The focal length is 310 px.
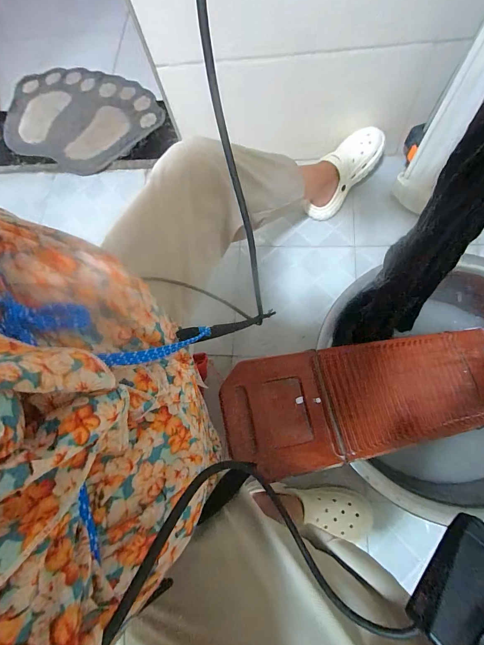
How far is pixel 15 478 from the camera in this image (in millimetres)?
110

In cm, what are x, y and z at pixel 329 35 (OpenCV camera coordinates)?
(18.4, -58.4, 66.9)

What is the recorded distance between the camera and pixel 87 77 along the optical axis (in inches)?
44.75

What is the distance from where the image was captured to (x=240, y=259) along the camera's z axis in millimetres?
859

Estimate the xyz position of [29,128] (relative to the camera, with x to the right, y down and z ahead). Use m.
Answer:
(-0.666, -0.608, 1.073)

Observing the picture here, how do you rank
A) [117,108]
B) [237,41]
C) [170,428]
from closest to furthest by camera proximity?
[170,428] → [237,41] → [117,108]

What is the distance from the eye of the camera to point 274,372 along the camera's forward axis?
1.699 ft

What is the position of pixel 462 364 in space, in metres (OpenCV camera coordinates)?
(0.454, 0.089, 0.605)

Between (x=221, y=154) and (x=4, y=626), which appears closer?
(x=4, y=626)

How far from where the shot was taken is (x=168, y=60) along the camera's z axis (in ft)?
2.39

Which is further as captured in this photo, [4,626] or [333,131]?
[333,131]

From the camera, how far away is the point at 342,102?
2.665ft

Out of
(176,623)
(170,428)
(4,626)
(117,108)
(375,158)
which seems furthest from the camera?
(117,108)

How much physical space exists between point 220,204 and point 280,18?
42.3 cm

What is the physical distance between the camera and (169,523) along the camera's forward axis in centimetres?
14.0

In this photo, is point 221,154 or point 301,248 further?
point 301,248

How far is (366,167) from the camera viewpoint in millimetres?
817

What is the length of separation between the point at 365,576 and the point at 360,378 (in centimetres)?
33.1

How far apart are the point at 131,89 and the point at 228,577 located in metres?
1.32

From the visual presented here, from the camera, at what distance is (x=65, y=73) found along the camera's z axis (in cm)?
114.4

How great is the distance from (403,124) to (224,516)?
101.5 centimetres

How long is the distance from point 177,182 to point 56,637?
0.51 m

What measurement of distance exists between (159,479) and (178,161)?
469mm
